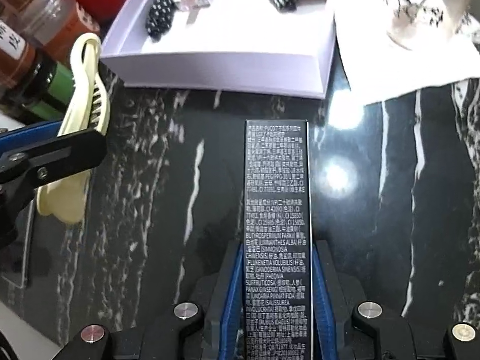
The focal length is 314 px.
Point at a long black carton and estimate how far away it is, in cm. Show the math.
Location: (277, 253)
Edge pixels: (243, 266), (310, 266)
Span in pixels = 310 - 243 = 67 px
Actual span ≈ 2.3 cm
Distance = focal length · actual span / span in pixels = 314 · 2.3 / 67 = 10.8 cm
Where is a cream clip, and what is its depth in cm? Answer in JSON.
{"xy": [83, 84], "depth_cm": 12.5}
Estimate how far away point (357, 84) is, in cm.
25.2
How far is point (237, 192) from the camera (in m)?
0.249
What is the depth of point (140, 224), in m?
0.260
